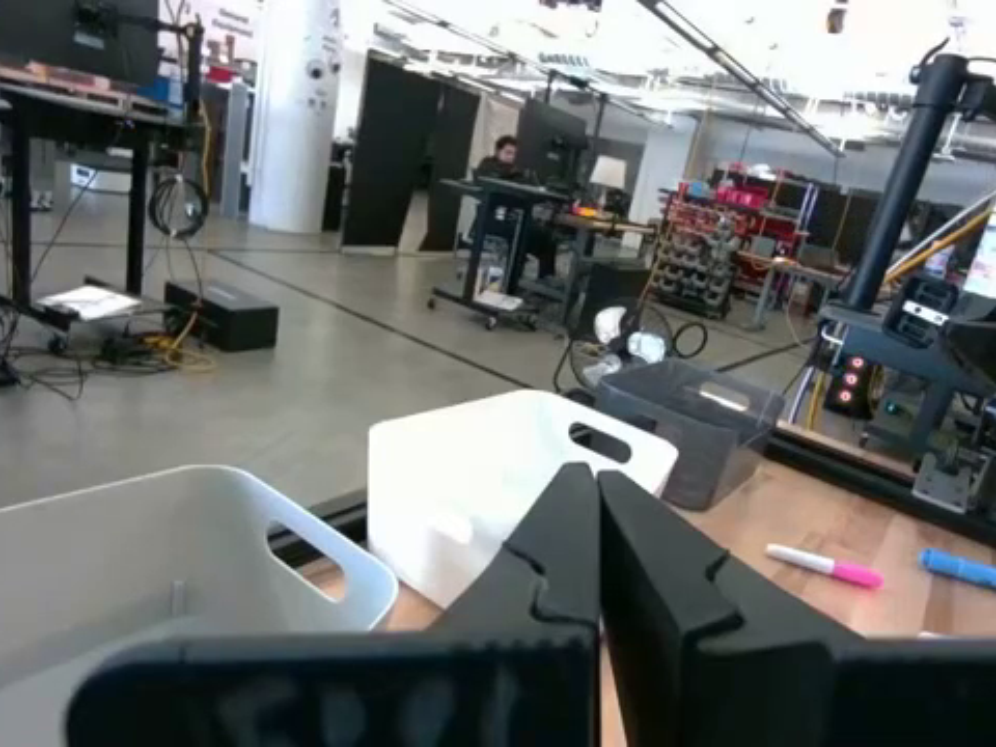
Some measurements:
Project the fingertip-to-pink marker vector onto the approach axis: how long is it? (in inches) 9.4in along the approach axis.
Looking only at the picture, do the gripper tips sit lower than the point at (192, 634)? No.
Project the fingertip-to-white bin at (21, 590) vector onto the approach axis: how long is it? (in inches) 4.8in along the approach axis.
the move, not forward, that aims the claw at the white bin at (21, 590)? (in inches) The move is 8.5in to the left and 4.5in down.
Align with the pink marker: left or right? My answer: right.
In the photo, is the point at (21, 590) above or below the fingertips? The point at (21, 590) appears below the fingertips in the photo.
